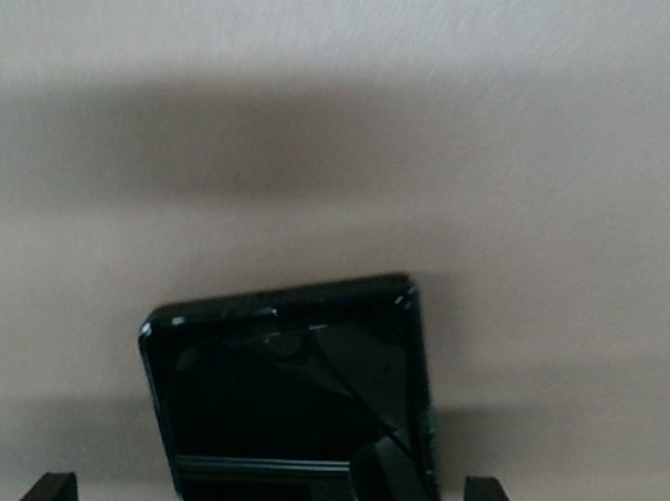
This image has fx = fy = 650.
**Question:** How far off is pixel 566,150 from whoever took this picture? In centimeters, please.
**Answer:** 15.7

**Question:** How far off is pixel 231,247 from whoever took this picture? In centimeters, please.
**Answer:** 16.3

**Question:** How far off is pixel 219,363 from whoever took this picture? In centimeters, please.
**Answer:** 15.6

